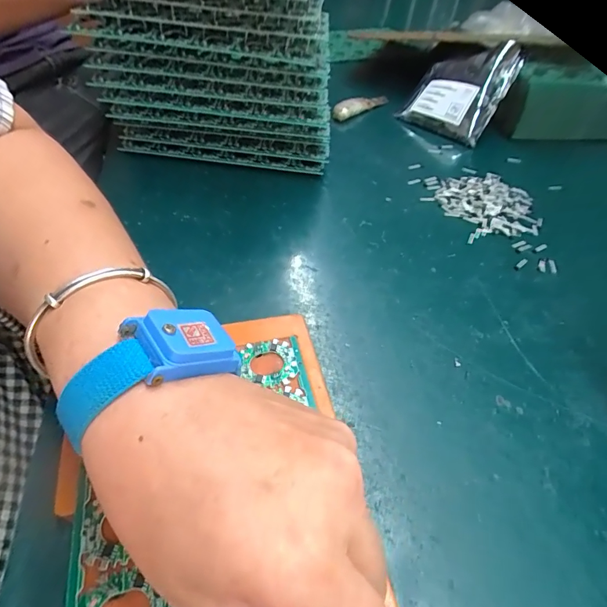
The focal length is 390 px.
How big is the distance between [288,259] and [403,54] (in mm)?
581

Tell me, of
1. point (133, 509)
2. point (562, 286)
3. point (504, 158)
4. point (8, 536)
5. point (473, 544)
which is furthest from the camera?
point (504, 158)

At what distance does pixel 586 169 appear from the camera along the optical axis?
1.440 ft

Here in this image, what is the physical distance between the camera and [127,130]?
381 millimetres

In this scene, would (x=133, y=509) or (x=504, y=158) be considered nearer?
(x=133, y=509)

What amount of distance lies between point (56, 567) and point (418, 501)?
0.176 meters

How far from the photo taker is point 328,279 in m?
0.309

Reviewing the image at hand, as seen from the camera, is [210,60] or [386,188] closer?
[210,60]

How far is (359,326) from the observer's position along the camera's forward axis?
280 mm

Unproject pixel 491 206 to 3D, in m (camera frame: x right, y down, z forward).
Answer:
(0.185, -0.095, 0.386)

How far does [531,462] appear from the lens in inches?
8.86

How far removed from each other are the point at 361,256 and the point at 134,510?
257mm

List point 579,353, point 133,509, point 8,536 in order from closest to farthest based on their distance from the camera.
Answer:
point 133,509, point 8,536, point 579,353

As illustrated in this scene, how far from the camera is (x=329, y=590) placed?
3.95 inches

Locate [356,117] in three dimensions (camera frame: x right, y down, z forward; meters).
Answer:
(0.067, -0.236, 0.499)

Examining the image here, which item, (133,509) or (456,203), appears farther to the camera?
(456,203)

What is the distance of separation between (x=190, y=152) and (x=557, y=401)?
0.374m

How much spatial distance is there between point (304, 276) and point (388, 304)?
0.068 metres

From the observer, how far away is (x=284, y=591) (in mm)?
96

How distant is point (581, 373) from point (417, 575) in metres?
0.178

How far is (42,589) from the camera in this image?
0.568 ft

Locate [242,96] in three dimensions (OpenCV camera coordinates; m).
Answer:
(-0.055, -0.188, 0.356)

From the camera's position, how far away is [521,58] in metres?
0.483
